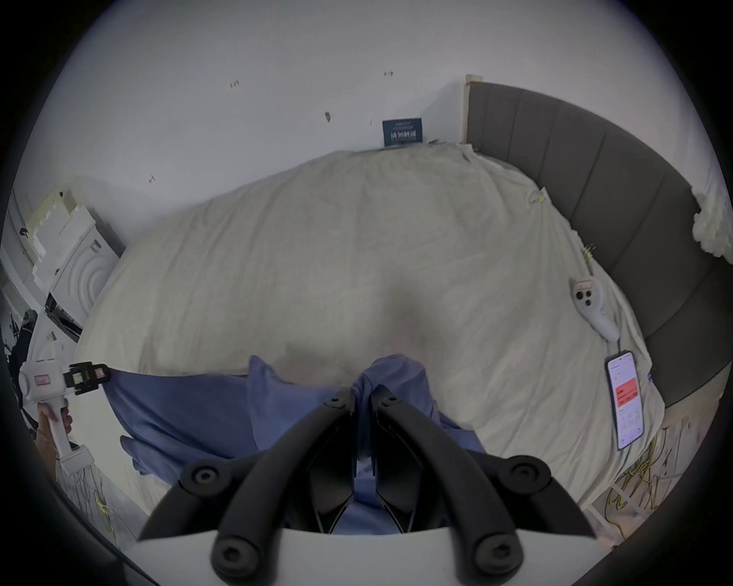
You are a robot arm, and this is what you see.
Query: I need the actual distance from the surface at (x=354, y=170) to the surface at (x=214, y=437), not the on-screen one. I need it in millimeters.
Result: 756
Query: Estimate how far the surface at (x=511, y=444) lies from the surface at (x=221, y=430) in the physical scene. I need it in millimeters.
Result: 386
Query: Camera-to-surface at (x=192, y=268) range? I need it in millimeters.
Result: 464
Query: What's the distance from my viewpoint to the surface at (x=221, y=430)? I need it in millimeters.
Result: 219
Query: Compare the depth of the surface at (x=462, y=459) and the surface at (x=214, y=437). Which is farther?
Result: surface at (x=214, y=437)
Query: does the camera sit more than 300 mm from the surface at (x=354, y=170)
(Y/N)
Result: Y
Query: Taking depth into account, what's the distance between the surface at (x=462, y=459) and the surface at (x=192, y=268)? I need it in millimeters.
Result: 663
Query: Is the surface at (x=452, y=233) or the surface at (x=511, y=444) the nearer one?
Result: surface at (x=511, y=444)
